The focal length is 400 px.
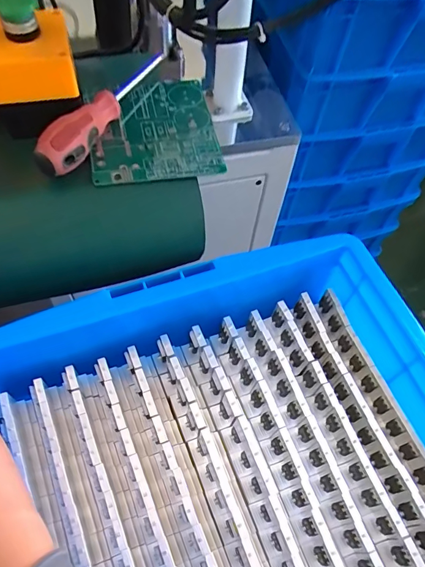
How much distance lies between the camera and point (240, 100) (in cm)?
63.7

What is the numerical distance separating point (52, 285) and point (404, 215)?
1.971 meters

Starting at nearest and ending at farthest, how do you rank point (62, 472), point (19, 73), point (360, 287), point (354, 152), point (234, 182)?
point (62, 472) → point (19, 73) → point (360, 287) → point (234, 182) → point (354, 152)

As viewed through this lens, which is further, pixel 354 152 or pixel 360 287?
pixel 354 152

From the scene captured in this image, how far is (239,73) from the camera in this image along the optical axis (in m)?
0.606

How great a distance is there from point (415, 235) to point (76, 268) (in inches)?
73.89

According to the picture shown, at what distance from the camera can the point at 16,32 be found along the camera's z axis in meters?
0.389

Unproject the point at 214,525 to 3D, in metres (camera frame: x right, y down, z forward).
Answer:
(0.001, 0.234, 0.338)

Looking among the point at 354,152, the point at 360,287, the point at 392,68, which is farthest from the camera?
the point at 354,152

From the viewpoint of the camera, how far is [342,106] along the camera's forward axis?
0.841m

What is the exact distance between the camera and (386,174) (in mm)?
1005

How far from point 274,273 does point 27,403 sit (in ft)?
0.939

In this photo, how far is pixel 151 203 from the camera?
401mm

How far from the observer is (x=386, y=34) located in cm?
75.9

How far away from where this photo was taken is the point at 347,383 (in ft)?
1.278

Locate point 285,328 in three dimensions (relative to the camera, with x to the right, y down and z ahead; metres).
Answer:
(0.078, 0.057, 0.437)

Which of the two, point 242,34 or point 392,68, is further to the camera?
point 392,68

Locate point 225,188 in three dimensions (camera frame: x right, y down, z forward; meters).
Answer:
(0.018, -0.129, 0.662)

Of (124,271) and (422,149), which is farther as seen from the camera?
(422,149)

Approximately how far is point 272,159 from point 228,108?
0.090 meters

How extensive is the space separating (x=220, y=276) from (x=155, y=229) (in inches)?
3.09

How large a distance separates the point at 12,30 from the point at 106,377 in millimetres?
302

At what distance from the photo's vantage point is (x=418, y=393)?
14.96 inches
